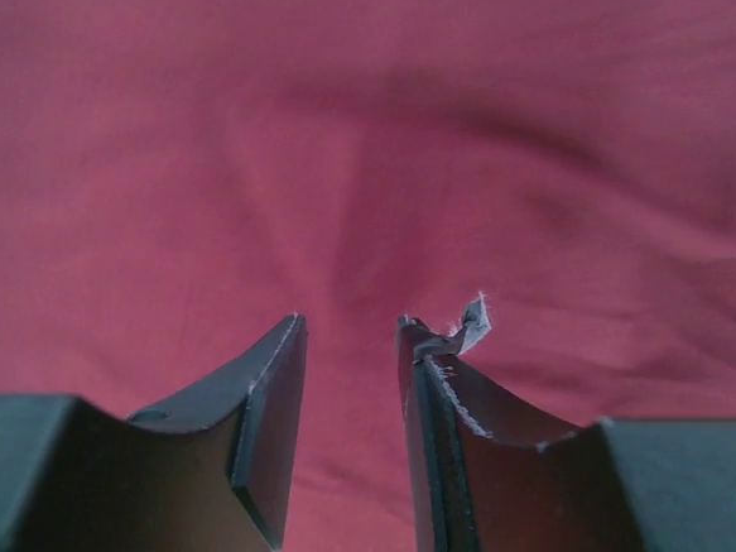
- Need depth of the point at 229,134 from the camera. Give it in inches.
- 8.6 inches from the camera.
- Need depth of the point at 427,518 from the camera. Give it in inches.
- 3.7 inches from the camera.
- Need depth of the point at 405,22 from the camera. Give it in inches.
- 7.8 inches from the camera.
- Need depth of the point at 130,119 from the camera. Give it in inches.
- 8.8 inches from the camera.
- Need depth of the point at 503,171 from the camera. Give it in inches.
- 8.1 inches from the camera.
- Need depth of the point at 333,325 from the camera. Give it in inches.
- 9.1 inches from the camera.
